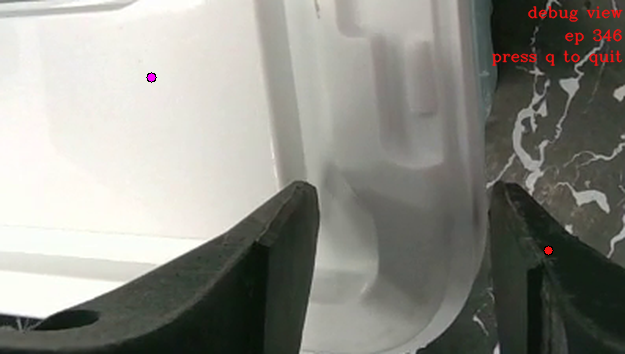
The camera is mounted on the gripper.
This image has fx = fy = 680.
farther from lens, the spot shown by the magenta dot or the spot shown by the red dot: The spot shown by the magenta dot
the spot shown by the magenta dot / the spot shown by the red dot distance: 4.4 inches
